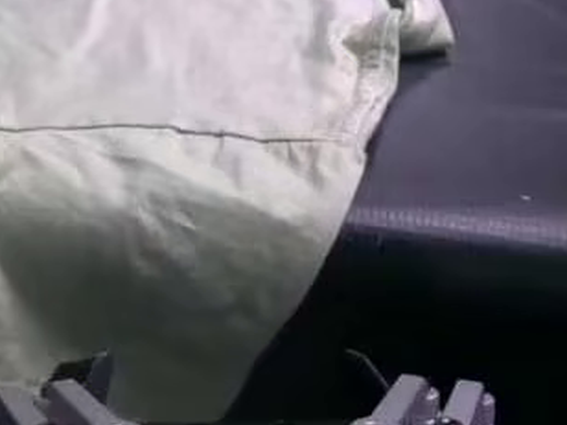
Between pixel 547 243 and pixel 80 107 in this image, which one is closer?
pixel 547 243

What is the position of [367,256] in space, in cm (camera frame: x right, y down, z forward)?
(2.8, 1.6, 21.8)

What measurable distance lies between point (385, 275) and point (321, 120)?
0.238 feet

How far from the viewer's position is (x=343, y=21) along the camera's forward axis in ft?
1.040

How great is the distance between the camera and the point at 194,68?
0.945ft

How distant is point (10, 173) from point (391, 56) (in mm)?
177

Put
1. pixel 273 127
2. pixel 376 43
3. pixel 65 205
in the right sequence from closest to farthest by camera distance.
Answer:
pixel 65 205 → pixel 273 127 → pixel 376 43

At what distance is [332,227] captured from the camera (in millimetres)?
215

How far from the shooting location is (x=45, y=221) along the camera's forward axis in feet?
0.706

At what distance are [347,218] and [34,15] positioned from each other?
225 millimetres

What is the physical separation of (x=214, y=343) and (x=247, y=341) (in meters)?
0.012

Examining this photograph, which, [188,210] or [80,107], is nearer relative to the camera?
[188,210]

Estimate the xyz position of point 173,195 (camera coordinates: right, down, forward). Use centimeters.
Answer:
(-4.0, -0.6, 21.9)

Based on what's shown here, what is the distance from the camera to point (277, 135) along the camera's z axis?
248 millimetres

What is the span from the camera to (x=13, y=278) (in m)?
0.219

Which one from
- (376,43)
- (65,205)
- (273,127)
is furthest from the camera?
(376,43)

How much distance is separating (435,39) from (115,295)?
19.8 centimetres

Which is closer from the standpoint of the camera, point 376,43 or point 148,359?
point 148,359

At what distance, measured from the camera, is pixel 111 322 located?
226 mm

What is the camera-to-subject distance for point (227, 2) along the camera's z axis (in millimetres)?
343

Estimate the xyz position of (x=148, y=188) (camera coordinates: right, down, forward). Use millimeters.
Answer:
(-50, -9, 219)

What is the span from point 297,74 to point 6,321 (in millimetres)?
166

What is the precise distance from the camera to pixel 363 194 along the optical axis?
22.9 centimetres
